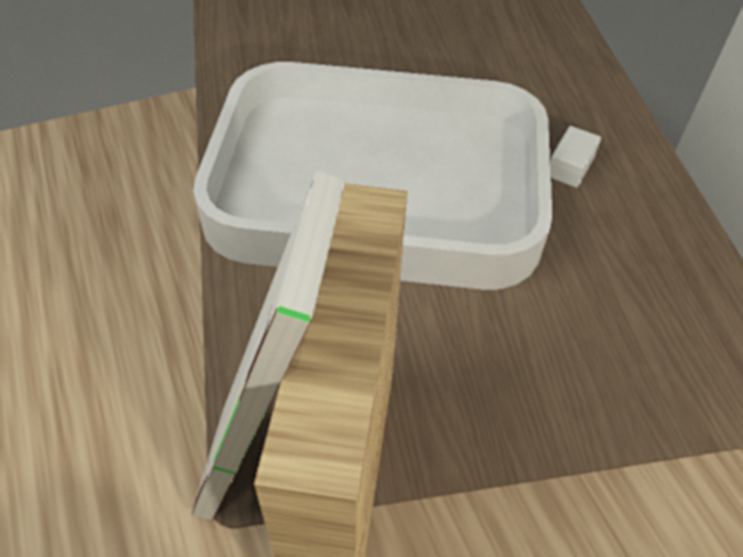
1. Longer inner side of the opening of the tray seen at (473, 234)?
21.6 cm.
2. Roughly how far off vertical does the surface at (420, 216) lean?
90 deg.
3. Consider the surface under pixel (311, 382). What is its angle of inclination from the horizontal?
0 deg.
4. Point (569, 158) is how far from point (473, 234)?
9.6 cm.
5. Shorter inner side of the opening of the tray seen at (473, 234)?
15.6 cm.
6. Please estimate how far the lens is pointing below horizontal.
52 deg.
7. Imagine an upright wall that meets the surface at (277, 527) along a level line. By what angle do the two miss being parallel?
0 deg.
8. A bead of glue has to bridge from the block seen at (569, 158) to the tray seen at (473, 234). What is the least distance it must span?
0.6 cm.
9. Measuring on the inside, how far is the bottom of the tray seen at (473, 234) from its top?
2.7 cm.
